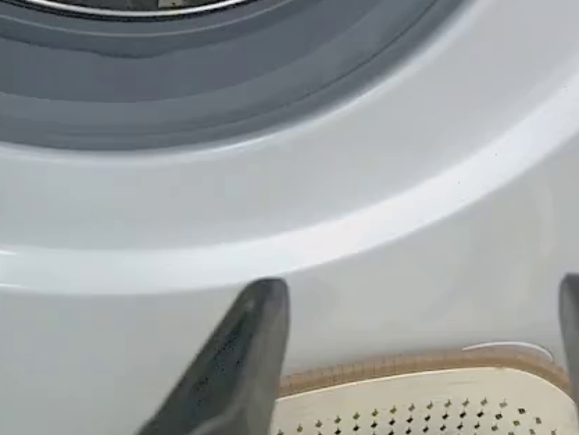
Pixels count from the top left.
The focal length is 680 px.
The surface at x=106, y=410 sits 46.7 cm from the camera.
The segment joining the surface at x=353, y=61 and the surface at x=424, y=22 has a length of 3.3 cm.
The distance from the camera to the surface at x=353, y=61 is 28.7 cm.
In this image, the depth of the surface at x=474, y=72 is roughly 29.4 cm.
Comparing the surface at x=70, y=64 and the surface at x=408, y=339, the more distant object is the surface at x=408, y=339.
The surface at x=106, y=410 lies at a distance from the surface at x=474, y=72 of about 32.4 cm.
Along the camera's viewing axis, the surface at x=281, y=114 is 30.9 cm out.
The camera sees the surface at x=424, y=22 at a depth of 27.6 cm.
